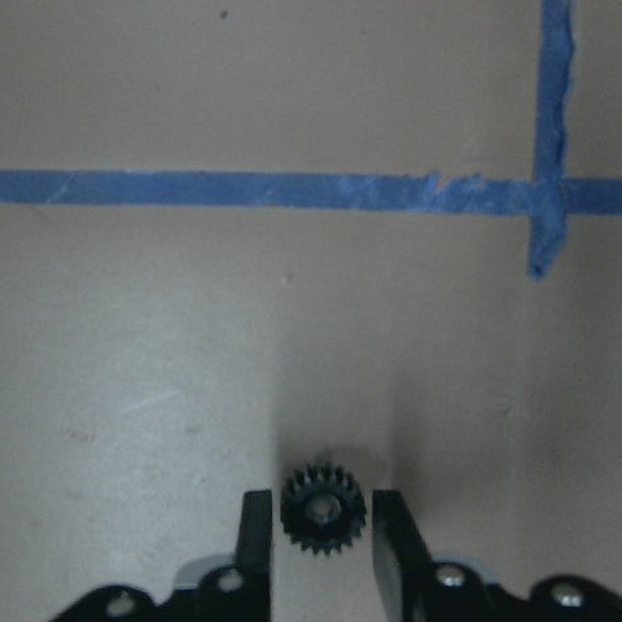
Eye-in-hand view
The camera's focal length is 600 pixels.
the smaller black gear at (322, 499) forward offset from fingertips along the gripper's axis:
0.5 centimeters
